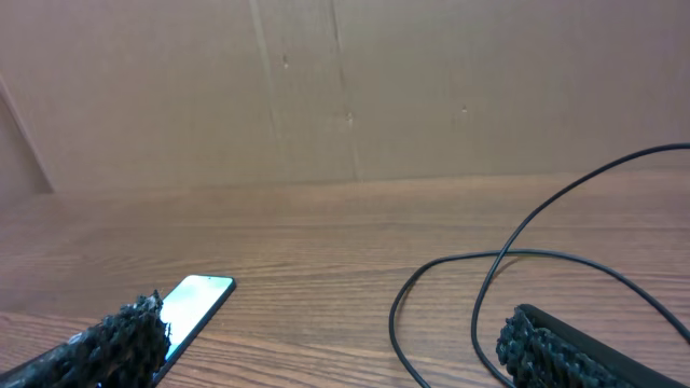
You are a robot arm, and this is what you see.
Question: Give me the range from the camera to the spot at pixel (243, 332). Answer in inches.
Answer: 13.9 inches

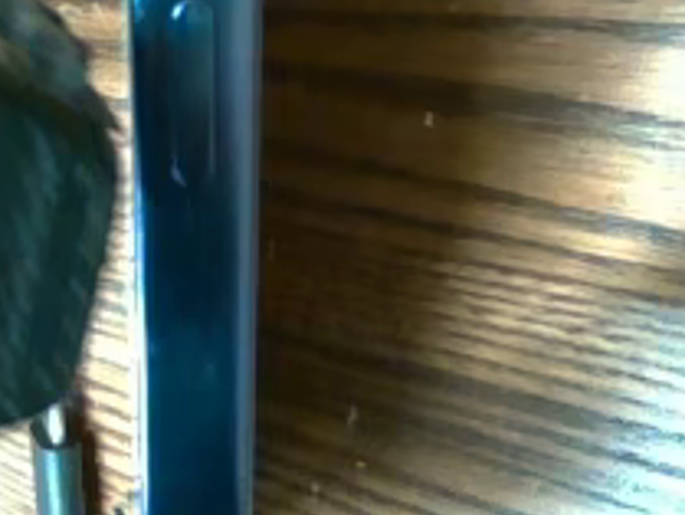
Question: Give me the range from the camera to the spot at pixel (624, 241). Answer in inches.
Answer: 4.4 inches

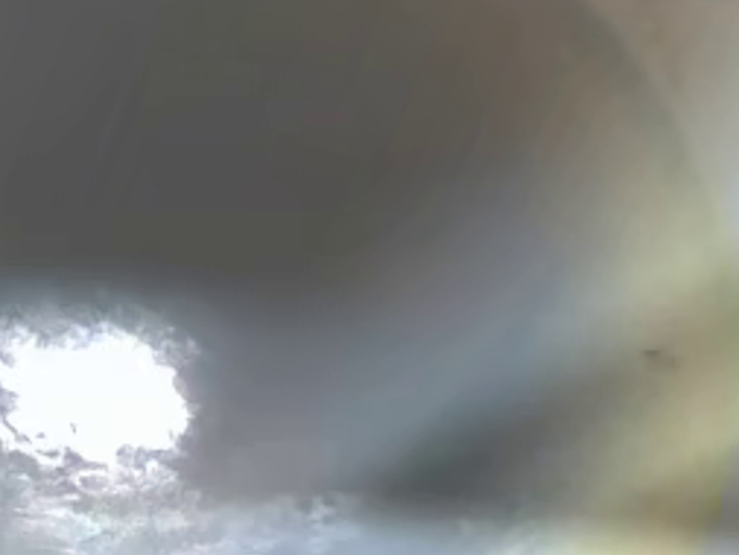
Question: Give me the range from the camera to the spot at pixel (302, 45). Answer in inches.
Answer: 2.4 inches

